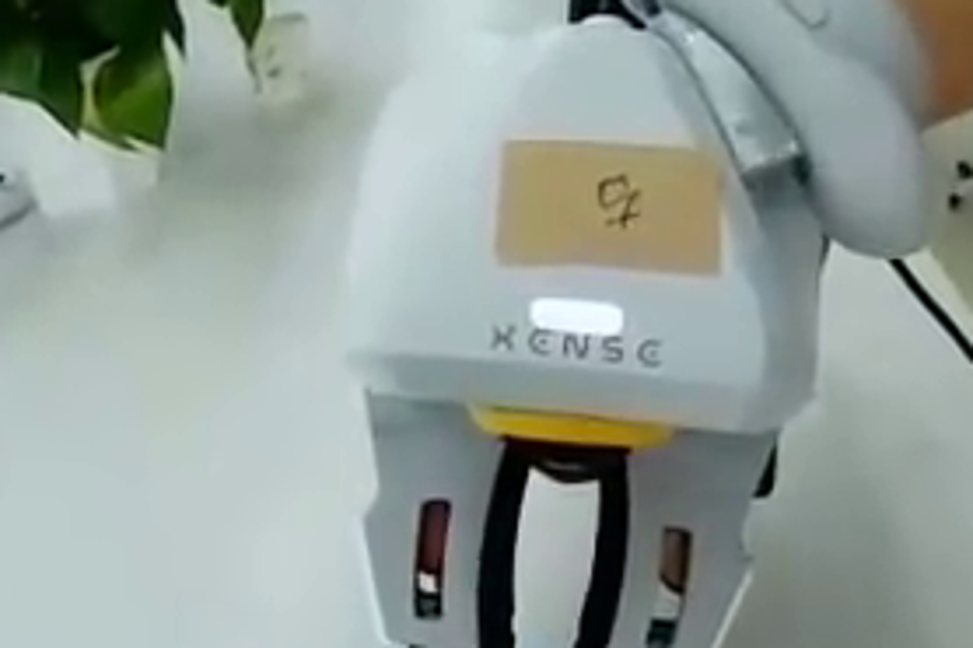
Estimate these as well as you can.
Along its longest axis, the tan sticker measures 1 inch.
